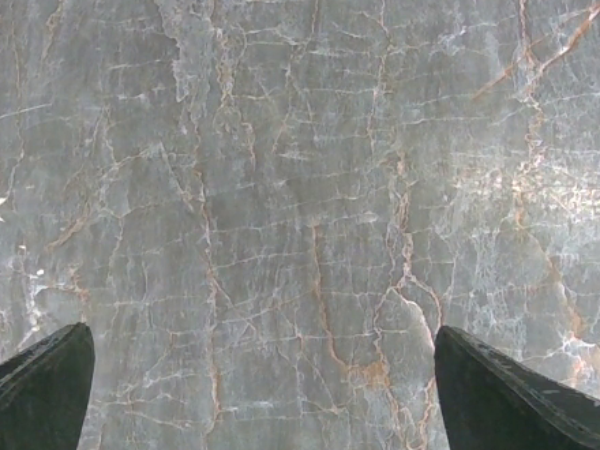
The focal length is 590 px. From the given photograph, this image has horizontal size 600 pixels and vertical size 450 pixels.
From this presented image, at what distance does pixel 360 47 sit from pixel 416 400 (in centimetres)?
15.3

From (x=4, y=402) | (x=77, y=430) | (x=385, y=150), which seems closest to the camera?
(x=4, y=402)

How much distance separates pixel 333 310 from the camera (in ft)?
0.827

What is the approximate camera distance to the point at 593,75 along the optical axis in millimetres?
247

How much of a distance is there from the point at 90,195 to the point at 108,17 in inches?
3.42

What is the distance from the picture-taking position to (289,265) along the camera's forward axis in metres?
0.258

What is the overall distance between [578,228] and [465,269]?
0.047m

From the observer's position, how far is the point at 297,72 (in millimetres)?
268

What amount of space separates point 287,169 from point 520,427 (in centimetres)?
18.0

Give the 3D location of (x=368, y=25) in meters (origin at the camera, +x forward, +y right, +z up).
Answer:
(0.265, 0.029, 0.087)

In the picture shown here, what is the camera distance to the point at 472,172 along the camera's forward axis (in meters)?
0.250

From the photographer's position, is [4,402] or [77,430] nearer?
[4,402]

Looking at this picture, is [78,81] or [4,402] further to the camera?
[78,81]

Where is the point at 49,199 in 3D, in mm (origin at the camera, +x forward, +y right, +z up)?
(281, -121, 12)

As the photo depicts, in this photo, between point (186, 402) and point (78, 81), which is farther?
point (78, 81)

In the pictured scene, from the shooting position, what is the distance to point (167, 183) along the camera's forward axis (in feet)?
0.891

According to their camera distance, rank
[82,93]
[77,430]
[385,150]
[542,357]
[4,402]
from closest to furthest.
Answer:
[4,402]
[77,430]
[542,357]
[385,150]
[82,93]

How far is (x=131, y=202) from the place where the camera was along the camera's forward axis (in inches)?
10.76

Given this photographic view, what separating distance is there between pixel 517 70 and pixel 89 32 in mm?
197

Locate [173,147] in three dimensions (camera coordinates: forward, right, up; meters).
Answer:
(0.273, -0.059, 0.035)

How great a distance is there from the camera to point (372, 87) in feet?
0.857

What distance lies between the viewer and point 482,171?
9.82 inches

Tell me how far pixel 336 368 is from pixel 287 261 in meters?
0.051
